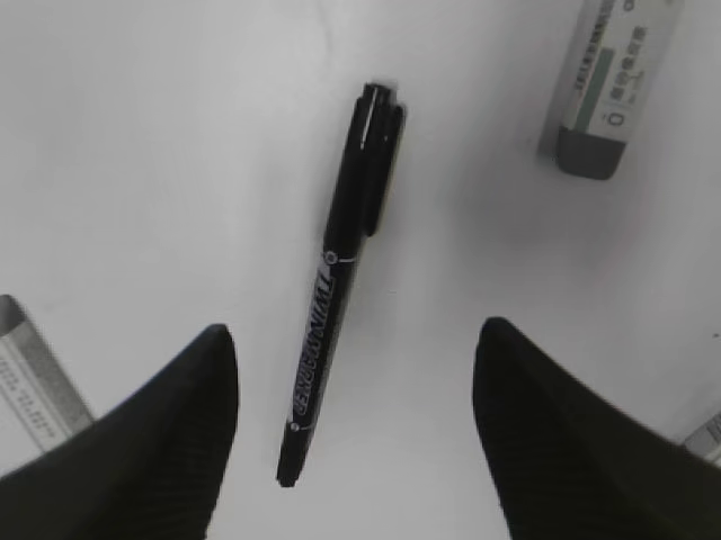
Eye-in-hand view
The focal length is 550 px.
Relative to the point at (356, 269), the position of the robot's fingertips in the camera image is lower.
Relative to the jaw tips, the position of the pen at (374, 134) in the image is higher.
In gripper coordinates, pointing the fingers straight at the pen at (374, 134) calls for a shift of 0.006 m to the right and 0.041 m up.
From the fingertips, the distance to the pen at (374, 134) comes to 0.061 m.
